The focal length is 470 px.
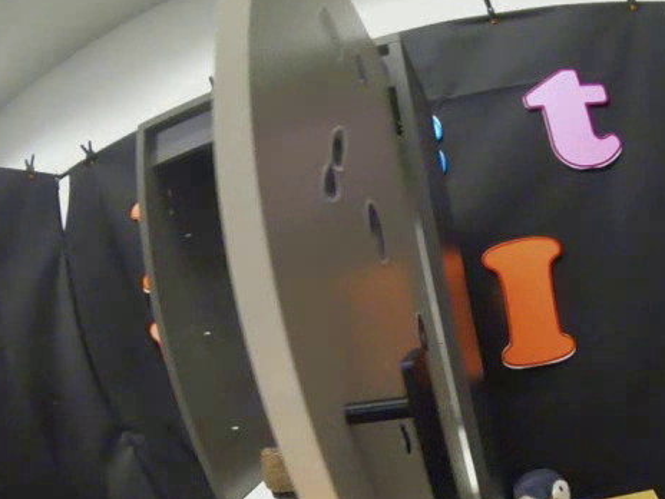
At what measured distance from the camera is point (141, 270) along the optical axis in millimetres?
1185

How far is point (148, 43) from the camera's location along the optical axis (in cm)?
155.4

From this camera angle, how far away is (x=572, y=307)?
0.807 metres

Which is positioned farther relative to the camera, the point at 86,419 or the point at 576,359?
the point at 86,419

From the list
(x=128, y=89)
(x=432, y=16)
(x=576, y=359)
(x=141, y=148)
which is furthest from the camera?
(x=128, y=89)

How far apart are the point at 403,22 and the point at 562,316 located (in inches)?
36.13

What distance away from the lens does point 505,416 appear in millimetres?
835

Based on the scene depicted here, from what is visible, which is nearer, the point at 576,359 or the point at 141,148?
the point at 141,148

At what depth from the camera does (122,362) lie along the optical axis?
115.5 centimetres

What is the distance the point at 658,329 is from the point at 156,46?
1882 mm

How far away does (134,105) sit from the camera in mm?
1493

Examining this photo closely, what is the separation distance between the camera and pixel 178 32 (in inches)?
59.05

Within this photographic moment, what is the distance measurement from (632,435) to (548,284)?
40.4 cm

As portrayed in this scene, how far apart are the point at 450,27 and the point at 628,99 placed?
447 mm

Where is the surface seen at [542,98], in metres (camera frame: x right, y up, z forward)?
(0.408, 0.386, 0.879)

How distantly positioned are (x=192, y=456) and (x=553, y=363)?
0.904 metres

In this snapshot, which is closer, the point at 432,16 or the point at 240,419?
the point at 240,419

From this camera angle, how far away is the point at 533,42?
905 mm

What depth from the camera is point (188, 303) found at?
63.2 cm

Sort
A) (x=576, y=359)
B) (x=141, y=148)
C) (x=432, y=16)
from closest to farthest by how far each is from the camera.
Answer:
(x=141, y=148) → (x=576, y=359) → (x=432, y=16)

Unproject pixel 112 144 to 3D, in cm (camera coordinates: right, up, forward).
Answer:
(-71.4, 39.9, 133.4)

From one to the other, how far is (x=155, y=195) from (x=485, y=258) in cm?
61.0

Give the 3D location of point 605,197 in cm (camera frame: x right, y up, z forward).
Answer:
(51.9, 13.8, 80.7)
